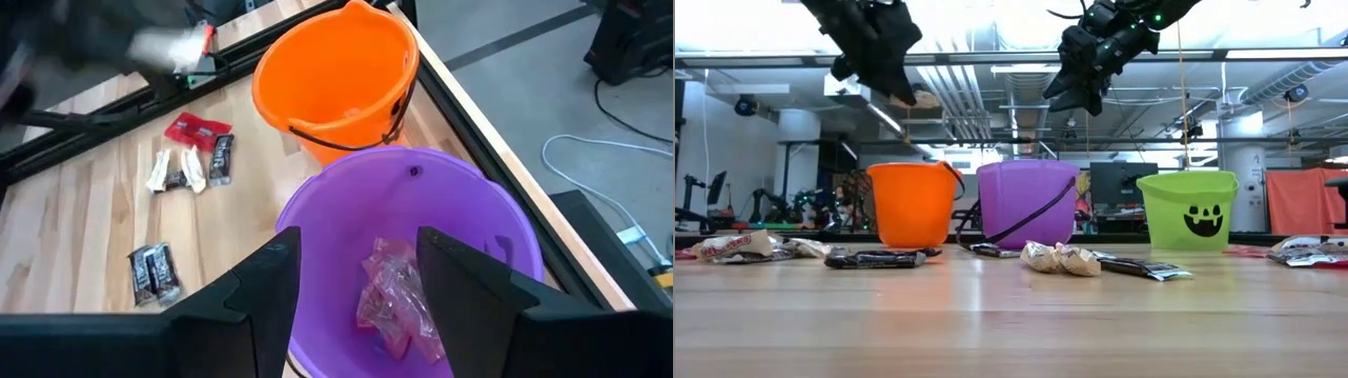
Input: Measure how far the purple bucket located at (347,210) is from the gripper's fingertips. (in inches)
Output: ~8.0in.
